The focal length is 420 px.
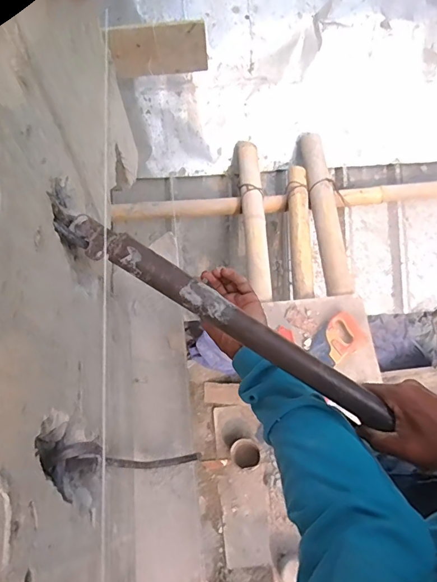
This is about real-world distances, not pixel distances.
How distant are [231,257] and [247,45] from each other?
809 mm

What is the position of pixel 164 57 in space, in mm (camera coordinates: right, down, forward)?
(-105, -457, 826)

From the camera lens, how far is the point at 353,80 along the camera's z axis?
165.5 cm

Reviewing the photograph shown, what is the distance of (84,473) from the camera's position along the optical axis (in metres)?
0.378

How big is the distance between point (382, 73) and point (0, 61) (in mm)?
1692

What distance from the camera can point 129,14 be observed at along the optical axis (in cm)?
142.2

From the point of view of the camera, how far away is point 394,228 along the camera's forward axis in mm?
1824

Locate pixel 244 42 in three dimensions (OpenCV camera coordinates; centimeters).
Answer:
(9.4, -89.9, 152.6)

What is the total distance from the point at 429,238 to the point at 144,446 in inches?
67.77

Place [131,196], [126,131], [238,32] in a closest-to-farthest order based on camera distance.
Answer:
[126,131]
[238,32]
[131,196]

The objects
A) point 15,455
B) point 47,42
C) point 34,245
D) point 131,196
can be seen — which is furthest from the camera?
point 131,196

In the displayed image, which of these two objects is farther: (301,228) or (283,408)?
(301,228)

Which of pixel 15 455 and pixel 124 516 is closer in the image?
pixel 15 455

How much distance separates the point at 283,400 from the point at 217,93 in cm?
144.9

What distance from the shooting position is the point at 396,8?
1.540 metres

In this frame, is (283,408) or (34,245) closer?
(34,245)

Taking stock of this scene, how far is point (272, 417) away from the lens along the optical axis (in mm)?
447

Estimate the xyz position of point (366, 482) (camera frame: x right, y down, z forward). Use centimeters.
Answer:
(13.1, 17.0, 37.4)

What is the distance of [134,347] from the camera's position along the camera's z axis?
596 mm

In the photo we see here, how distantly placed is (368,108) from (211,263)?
0.889 m

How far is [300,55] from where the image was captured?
5.238 feet

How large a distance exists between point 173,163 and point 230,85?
0.367m

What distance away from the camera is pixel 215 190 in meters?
1.789
